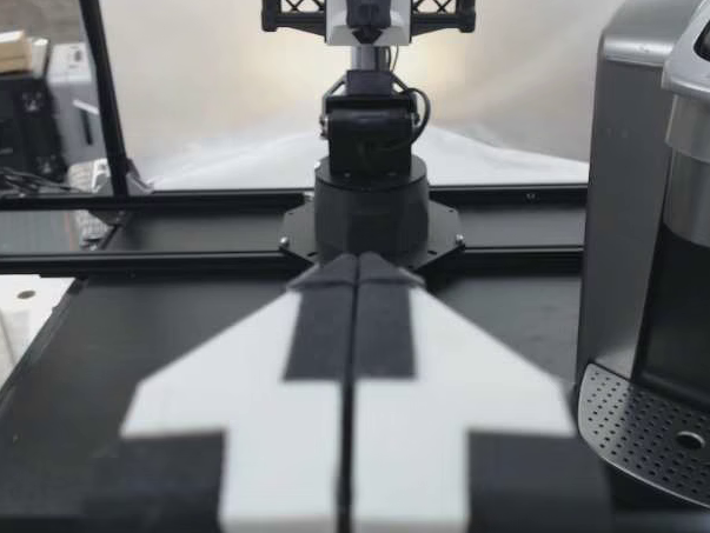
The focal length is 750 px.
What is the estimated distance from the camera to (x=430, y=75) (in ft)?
3.336

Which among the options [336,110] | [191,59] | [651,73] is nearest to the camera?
[651,73]

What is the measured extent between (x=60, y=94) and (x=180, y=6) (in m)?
1.286

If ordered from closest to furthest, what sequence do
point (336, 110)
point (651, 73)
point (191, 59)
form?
1. point (651, 73)
2. point (336, 110)
3. point (191, 59)

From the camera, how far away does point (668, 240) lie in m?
0.505

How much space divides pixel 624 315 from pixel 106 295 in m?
0.502

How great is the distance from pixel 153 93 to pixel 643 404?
685 millimetres

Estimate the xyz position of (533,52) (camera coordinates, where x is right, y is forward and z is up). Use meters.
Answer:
(0.224, 0.944, 0.268)

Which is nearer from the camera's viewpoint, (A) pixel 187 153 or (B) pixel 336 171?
(B) pixel 336 171

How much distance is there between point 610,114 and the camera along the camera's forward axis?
1.643ft

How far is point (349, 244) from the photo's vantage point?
2.449 feet

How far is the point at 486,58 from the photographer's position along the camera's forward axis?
3.193 ft

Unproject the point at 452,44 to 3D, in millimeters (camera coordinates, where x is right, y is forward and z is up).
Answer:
(127, 983, 290)

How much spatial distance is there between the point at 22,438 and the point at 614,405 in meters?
0.447

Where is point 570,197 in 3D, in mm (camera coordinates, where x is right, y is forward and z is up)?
(262, 917, 85)

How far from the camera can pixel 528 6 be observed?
92.0 cm

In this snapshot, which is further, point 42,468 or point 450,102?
point 450,102

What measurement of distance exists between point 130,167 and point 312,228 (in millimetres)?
307

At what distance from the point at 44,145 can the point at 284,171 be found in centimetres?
136.4

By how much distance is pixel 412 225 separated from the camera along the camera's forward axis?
29.71 inches

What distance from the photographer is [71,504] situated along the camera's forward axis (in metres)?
0.512

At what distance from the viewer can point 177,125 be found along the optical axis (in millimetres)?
962

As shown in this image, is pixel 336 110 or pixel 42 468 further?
pixel 336 110
